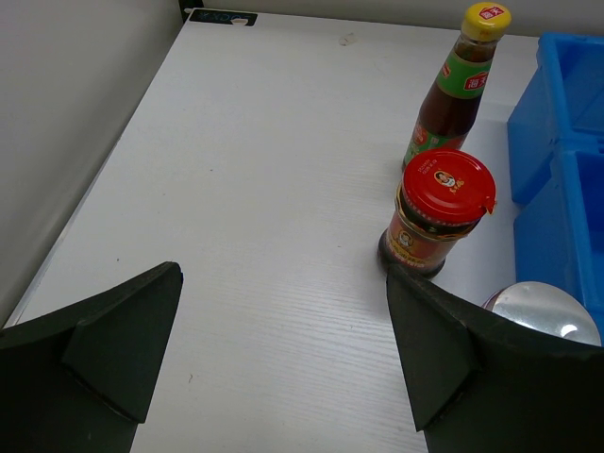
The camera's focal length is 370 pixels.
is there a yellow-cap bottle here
yes
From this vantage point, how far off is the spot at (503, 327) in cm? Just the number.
8.1
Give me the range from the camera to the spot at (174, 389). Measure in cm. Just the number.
33.2
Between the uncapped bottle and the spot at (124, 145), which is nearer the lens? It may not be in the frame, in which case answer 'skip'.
skip
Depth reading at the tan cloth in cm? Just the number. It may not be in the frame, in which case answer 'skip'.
skip
